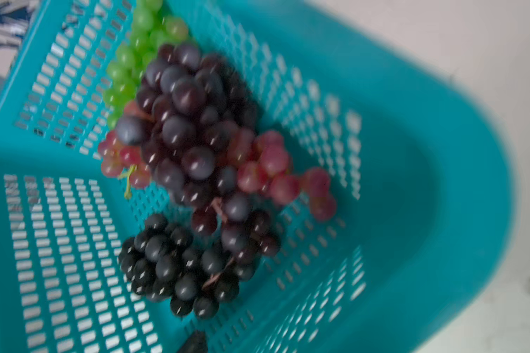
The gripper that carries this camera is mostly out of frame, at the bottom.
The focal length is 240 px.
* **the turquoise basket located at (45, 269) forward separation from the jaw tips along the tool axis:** 9 centimeters.
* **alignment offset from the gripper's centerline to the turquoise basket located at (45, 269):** Left 20 centimeters / down 5 centimeters.
